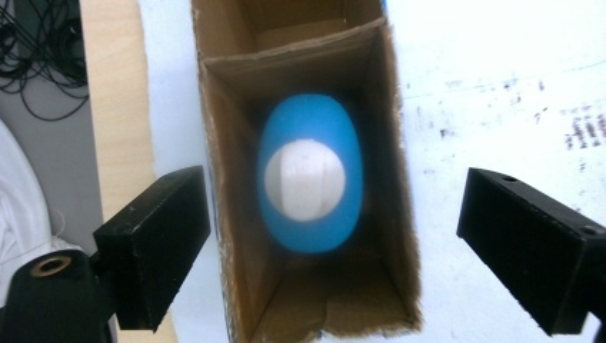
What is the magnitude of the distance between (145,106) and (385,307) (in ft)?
1.085

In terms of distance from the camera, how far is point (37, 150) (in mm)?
1097

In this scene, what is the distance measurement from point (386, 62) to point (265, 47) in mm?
203

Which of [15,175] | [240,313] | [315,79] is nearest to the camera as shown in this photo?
[240,313]

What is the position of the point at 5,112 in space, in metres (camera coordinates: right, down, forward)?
(-1.081, -0.216, 1.118)

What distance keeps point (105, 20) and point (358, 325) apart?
0.428 m

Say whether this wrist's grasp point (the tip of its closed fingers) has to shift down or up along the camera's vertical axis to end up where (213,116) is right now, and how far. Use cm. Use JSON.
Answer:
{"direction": "up", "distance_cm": 3.7}

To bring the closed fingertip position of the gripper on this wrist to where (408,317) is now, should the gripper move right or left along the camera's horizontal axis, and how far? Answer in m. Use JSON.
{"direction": "right", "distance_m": 0.042}

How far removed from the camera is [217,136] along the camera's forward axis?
0.164m

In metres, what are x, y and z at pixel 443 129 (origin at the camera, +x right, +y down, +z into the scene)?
(0.139, -0.042, 0.306)

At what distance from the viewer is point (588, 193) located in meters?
0.290

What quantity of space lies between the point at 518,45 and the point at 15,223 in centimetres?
140.5

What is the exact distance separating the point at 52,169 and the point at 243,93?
1.218 m

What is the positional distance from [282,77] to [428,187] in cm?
19.0

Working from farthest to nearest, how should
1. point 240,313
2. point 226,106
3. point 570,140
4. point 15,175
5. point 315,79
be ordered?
point 15,175 → point 570,140 → point 315,79 → point 226,106 → point 240,313

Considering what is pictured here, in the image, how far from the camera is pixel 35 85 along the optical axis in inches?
43.55

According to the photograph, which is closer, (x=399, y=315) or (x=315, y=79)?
(x=399, y=315)

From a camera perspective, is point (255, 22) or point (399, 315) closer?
point (399, 315)

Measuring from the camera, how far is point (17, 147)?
109.0 centimetres

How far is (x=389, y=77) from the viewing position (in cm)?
15.2

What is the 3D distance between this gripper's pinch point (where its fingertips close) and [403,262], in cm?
7.3

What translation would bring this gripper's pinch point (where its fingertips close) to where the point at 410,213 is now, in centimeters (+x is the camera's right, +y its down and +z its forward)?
(4.1, 1.2, 3.3)

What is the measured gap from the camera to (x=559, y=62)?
298mm

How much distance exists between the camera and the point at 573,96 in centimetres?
29.5

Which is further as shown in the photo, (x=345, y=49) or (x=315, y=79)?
(x=315, y=79)

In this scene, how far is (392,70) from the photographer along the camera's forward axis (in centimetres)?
15.1

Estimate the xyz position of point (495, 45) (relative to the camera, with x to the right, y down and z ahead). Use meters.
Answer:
(0.190, -0.126, 0.304)
